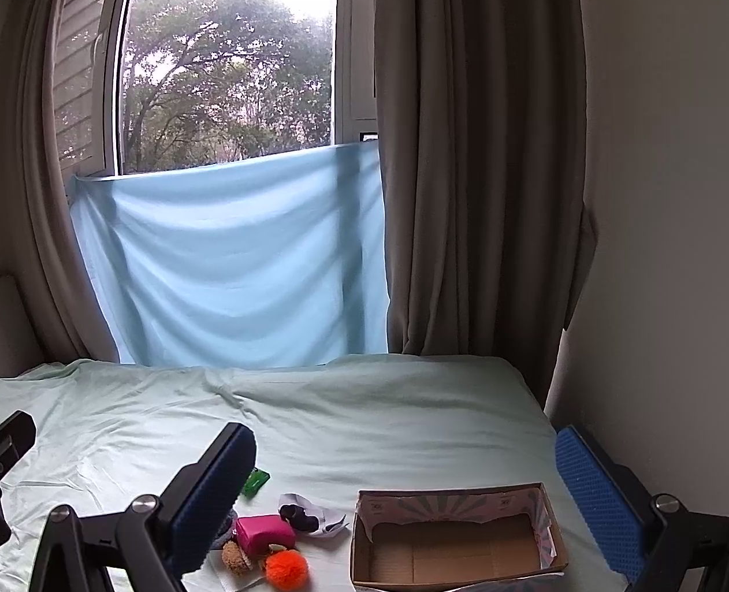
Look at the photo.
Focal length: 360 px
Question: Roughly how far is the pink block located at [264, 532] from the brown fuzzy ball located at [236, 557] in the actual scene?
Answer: 0.071 m.

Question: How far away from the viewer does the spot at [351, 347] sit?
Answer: 1.262 m.

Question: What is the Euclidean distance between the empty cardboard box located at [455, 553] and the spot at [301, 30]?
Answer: 1.407 m.

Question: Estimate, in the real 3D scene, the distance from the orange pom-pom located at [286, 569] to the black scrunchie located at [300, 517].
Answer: 0.111 m.

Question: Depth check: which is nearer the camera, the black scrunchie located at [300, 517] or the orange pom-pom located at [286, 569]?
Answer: The orange pom-pom.

